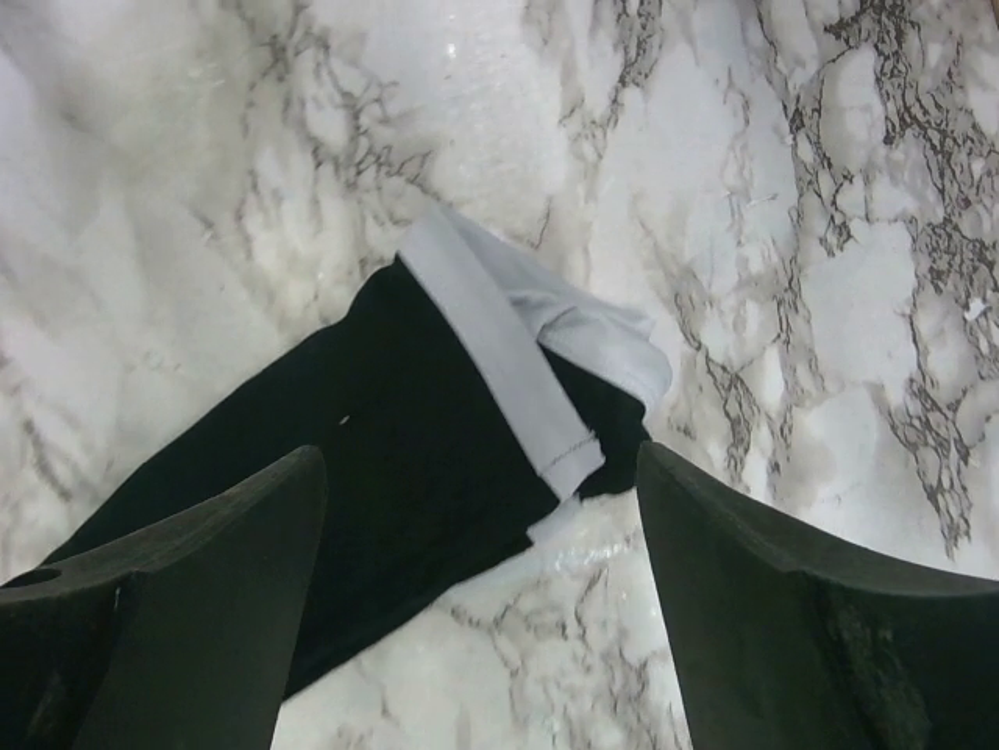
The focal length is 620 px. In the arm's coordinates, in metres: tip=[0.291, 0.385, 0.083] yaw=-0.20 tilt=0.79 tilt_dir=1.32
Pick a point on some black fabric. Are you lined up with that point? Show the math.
Black fabric: pixel (439, 492)
Where the gripper would land, going straight down: (476, 432)
Gap right in the picture: about -0.011 m
Gap up in the picture: about -0.020 m
Picture right, in the arm's axes = (cos(yaw), sin(yaw)) = (cos(-0.20), sin(-0.20)) = (0.980, -0.199)
Picture up, in the arm's axes = (-sin(yaw), cos(yaw)) = (0.199, 0.980)
Move = gap right * picture right + gap up * picture up = -0.011 * (0.980, -0.199) + (-0.020) * (0.199, 0.980) = (-0.015, -0.017) m
New position = tip + move = (0.291, 0.385) + (-0.015, -0.017) = (0.276, 0.368) m
Distance to move = sqrt((-0.015)^2 + (-0.017)^2) = 0.023 m
Lined up (within 0.02 m)? 0.023 >= 0.02, so no
